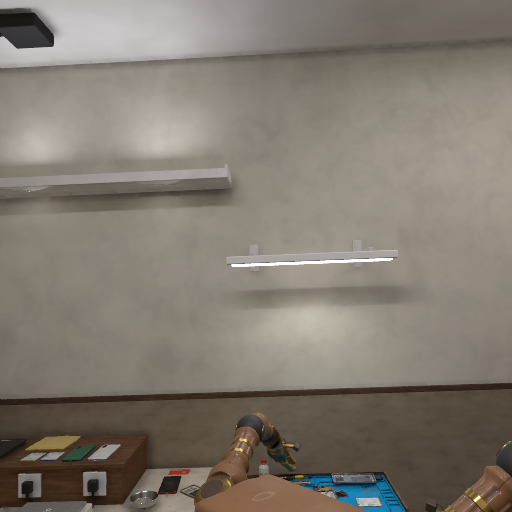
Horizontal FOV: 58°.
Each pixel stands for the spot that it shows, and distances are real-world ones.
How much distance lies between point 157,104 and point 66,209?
638 mm

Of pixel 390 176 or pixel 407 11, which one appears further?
pixel 390 176

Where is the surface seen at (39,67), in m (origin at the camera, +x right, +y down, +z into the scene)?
(-1.014, -0.883, 2.148)

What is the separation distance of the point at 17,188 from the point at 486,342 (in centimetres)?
211.0

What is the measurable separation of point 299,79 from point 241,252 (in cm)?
83.8

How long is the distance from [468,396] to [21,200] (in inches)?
85.59

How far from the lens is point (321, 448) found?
198.1 cm

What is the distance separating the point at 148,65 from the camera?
213.2cm

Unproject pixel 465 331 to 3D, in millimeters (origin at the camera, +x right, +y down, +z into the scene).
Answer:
(915, 330, 2003)

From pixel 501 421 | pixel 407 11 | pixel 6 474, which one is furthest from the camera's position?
pixel 501 421

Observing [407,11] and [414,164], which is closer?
[407,11]

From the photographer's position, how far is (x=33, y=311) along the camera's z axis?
6.786 ft

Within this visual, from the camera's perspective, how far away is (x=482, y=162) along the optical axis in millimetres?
2052

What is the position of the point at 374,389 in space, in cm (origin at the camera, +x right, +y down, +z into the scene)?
(51.3, 57.8, 198.8)

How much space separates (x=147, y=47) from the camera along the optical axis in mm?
2021

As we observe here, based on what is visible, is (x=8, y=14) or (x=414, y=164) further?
(x=414, y=164)

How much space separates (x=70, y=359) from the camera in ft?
6.719

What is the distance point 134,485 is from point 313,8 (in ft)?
6.547

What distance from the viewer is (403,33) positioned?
1988mm

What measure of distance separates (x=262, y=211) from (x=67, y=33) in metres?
1.092

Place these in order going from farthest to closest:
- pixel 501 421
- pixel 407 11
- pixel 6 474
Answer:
pixel 501 421 > pixel 407 11 > pixel 6 474

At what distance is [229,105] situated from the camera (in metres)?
2.107

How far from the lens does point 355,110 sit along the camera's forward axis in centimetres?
208.7
